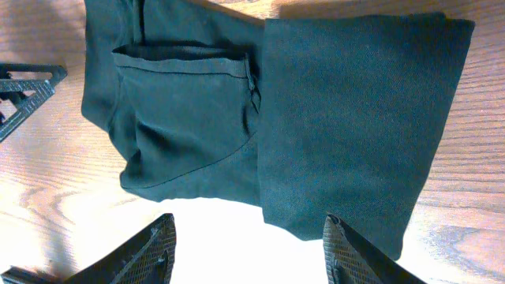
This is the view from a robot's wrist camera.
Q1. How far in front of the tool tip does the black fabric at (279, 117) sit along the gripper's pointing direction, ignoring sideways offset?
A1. roughly 0.11 meters

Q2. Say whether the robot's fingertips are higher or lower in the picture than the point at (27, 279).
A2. higher

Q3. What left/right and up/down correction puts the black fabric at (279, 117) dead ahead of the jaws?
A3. 0.02 meters right, 0.01 meters up

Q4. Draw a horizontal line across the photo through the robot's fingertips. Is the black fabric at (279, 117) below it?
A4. no

